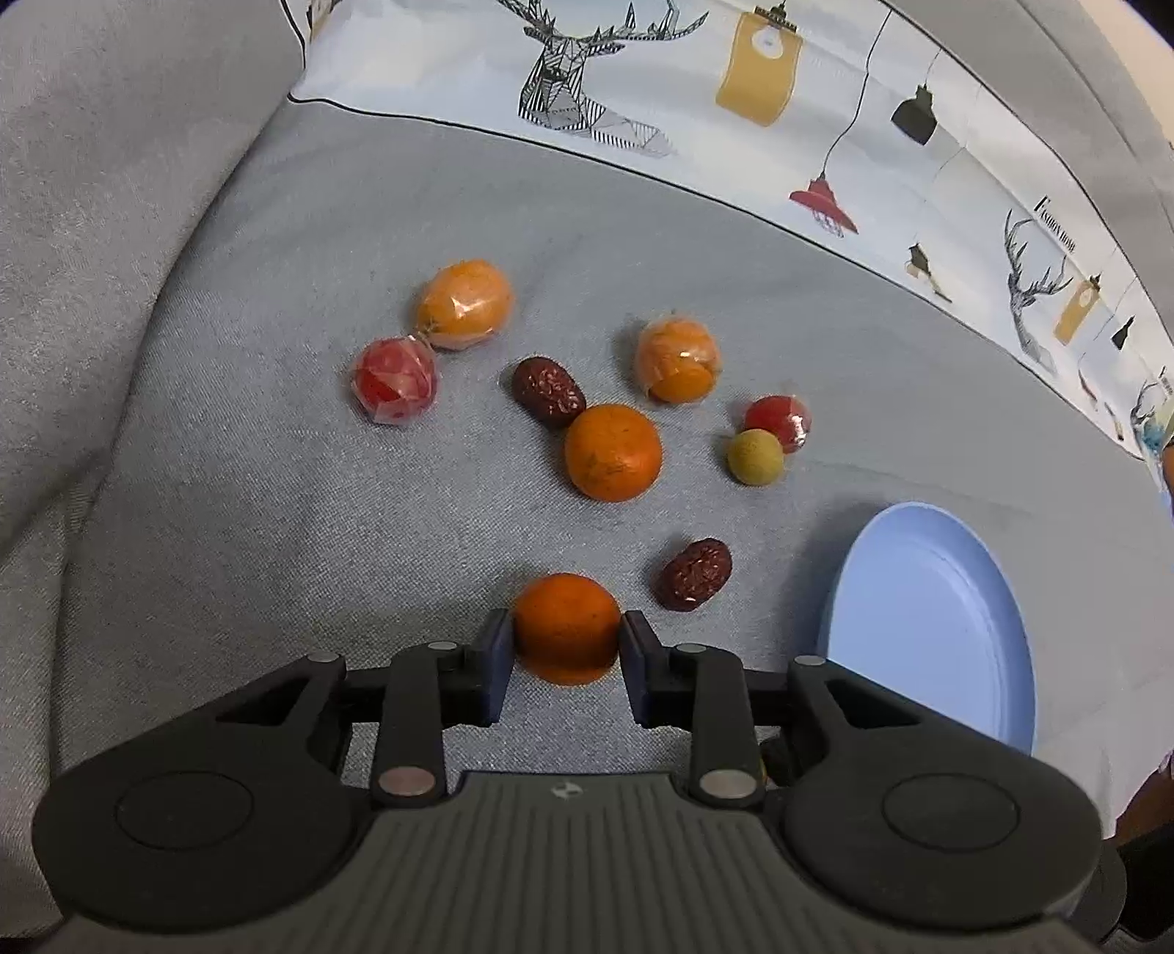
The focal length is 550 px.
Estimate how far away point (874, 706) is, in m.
0.07
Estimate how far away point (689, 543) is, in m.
0.22
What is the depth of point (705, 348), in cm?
23.2
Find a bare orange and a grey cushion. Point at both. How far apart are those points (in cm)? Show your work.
Bare orange: at (566, 628), depth ≈ 14.1 cm
Grey cushion: at (256, 477), depth ≈ 17.2 cm
Difference in the image plane ≈ 11.8 cm
Depth difference = 17.2 - 14.1 = 3.1 cm
Distance = √(difference in the image plane² + depth difference²) = √(11.8² + 3.1²) = 12.2 cm
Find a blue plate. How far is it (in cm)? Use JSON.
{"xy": [946, 631], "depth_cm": 24.9}
